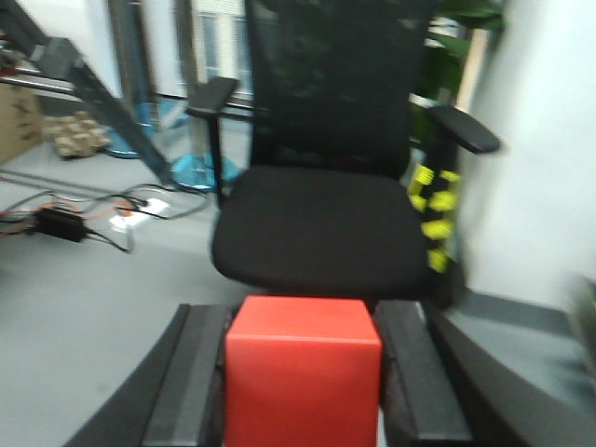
| the point at (368, 356) z distance from camera | 9 cm |
| viewer distance to the magnetic block at (303, 373) | 9 cm |
| farther of the point at (127, 355) and the point at (260, 267) | the point at (127, 355) |
| farther-by the point at (107, 226) vs the point at (575, 264) | 35 cm |
| camera-nearest of the point at (14, 240) and the point at (330, 417) | the point at (330, 417) |
